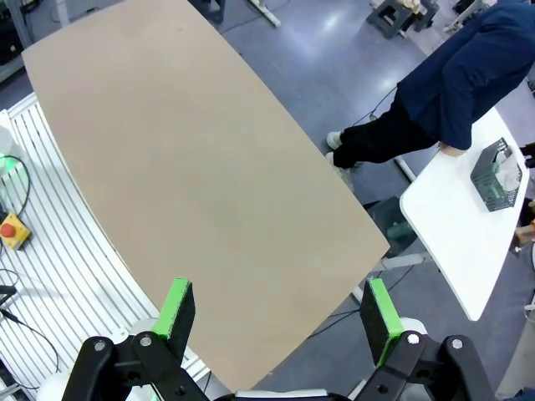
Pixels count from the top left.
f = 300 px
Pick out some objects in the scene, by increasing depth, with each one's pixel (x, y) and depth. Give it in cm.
- white table: [73, 286], 68.0 cm
- white table: [470, 244], 98.9 cm
- white tissue: [506, 174], 100.6 cm
- gray plastic basket: [494, 196], 102.8 cm
- gray plastic stool: [390, 16], 269.6 cm

